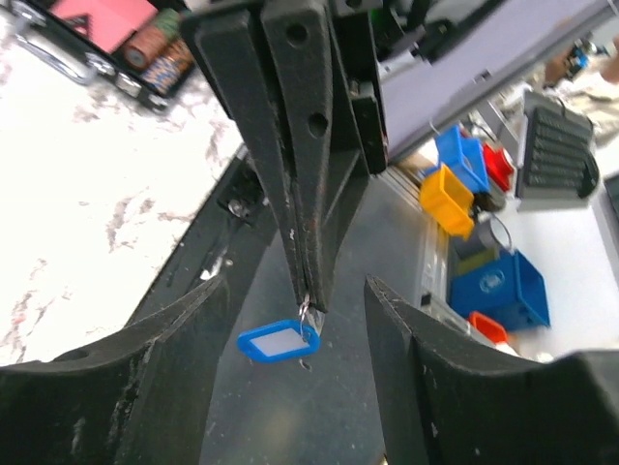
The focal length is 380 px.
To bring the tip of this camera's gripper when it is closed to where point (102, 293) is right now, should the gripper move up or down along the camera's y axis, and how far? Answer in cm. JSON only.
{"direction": "down", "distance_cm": 4.8}

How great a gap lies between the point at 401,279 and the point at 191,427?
77.2 centimetres

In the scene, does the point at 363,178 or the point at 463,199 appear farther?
the point at 463,199

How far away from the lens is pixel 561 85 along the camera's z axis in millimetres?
1496

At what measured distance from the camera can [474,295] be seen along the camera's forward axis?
2.29 m

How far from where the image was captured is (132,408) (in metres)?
0.07

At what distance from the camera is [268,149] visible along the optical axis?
0.16 meters

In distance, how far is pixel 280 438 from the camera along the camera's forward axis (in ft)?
1.70

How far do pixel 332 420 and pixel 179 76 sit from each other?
59.7 centimetres

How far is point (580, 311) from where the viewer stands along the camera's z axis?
2112 millimetres

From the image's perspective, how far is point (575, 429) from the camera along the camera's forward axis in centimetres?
3.6

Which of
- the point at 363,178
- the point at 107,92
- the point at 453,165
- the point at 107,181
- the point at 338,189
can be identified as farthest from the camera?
the point at 453,165

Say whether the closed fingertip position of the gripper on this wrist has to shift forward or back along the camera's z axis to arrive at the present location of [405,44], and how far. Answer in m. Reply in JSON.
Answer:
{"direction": "forward", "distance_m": 0.124}

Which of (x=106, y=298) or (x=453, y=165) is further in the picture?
(x=453, y=165)

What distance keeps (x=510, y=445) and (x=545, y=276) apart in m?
2.77

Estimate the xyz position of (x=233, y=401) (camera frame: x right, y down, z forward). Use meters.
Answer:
(-0.104, 0.217, 0.498)

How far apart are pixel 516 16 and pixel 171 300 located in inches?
28.82

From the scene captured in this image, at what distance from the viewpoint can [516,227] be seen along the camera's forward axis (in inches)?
108.79

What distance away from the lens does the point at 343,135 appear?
0.590ft

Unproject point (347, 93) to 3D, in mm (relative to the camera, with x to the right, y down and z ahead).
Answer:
(15, -61, 161)

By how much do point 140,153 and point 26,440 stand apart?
0.57 meters

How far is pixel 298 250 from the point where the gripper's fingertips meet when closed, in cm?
2.0

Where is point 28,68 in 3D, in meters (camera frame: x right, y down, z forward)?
(-0.375, -0.223, 0.496)

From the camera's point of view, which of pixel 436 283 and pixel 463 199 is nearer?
pixel 436 283

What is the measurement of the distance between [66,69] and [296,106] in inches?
21.04

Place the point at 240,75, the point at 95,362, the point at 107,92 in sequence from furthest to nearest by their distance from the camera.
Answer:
1. the point at 107,92
2. the point at 240,75
3. the point at 95,362

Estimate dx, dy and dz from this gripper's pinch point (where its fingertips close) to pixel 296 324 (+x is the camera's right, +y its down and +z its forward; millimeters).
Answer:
(-1, 20, 19)
